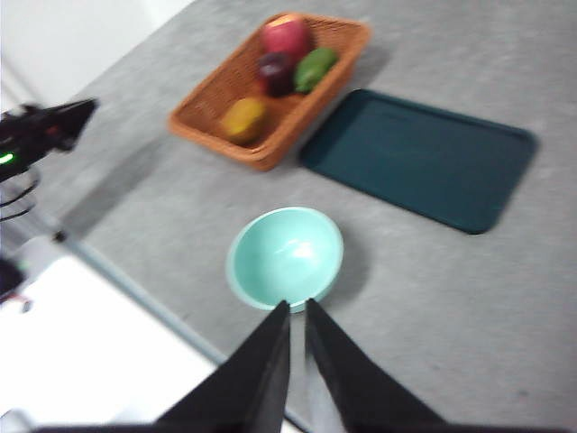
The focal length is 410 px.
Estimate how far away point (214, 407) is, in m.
0.071
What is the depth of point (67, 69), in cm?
135.0
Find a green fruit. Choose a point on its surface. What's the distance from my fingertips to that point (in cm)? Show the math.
Where the fingertips would meet: pixel (299, 313), depth: about 12.3 cm
Green fruit: pixel (319, 60), depth: about 58.5 cm
Forward = object depth - fingertip depth = 58.5 - 12.3 = 46.2 cm
Right of the fingertips: about 3.3 cm
Down from the fingertips: about -25.2 cm
Straight-line distance = sqrt(forward^2 + right^2 + down^2) = sqrt(46.2^2 + 3.3^2 + (-25.2)^2) = 52.7 cm
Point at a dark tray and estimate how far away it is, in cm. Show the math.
Pixel: (452, 167)
Opposite edges: (330, 116), (513, 188)
Apparent size = sqrt((513 - 330)^2 + (188 - 116)^2) = 197 px
Actual size: about 26.1 cm
Depth = focal length * actual size / apparent size = 410 * 26.1 / 197 = 54.3 cm
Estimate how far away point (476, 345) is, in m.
0.382
